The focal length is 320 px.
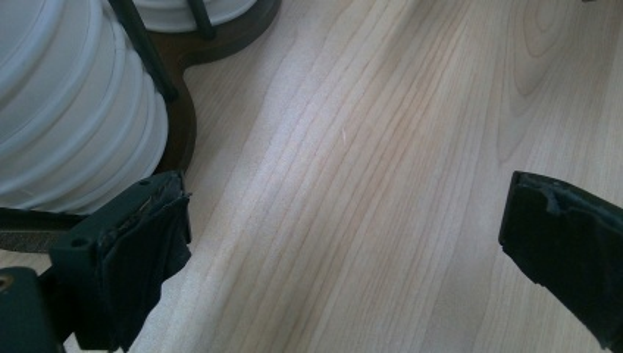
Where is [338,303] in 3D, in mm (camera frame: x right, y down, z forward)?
(12, 54, 136)

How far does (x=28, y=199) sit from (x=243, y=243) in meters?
0.07

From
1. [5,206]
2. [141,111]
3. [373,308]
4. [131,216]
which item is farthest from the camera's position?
[373,308]

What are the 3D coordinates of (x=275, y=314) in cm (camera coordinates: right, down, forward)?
(-1.5, 5.7, 13.3)

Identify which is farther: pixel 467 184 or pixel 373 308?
pixel 467 184

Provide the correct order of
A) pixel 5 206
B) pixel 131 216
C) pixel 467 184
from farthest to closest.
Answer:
pixel 467 184 → pixel 5 206 → pixel 131 216

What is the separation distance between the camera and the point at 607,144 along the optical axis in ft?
0.57

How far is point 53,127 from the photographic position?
0.08 metres

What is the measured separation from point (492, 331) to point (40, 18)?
0.608ft

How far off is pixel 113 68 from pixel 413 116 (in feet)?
0.44

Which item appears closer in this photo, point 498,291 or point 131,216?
point 131,216

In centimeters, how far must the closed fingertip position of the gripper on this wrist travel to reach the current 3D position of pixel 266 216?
4.7

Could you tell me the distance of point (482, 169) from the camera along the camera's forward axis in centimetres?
16.2

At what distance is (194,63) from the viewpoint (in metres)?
0.16

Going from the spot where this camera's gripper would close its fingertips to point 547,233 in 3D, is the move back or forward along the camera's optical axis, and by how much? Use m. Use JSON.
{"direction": "back", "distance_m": 0.040}

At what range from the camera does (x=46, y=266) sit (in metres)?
0.13

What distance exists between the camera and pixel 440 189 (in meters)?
0.16

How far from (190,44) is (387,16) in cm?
11.2

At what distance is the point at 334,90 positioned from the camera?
168 millimetres

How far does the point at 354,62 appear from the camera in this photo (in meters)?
0.17

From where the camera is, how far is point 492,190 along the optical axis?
159mm

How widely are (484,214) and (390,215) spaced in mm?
47

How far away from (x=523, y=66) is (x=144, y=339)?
0.24m

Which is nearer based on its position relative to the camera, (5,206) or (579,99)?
(5,206)

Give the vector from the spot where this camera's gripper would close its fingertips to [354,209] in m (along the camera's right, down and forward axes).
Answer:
(0.010, 0.013, 0.038)

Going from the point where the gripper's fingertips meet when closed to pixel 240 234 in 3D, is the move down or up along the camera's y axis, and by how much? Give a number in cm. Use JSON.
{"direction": "down", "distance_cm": 2.4}

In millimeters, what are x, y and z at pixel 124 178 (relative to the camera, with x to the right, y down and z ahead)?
(-70, 1, 119)
